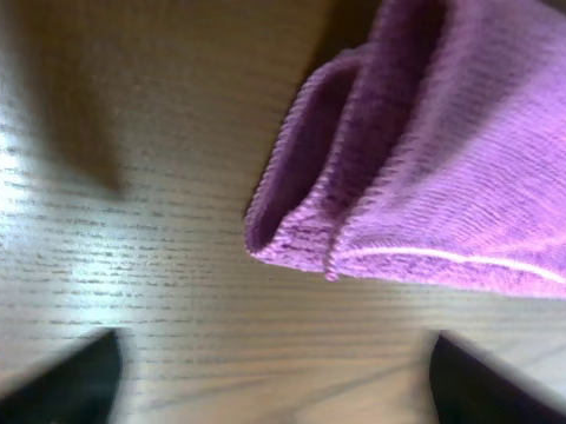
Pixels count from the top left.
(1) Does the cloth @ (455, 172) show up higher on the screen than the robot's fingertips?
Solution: yes
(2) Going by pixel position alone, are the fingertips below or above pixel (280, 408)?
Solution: above
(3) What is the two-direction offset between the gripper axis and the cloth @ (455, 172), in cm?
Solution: right by 6.4 centimeters / up by 2.7 centimeters
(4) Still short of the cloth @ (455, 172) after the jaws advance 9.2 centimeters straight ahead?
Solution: no
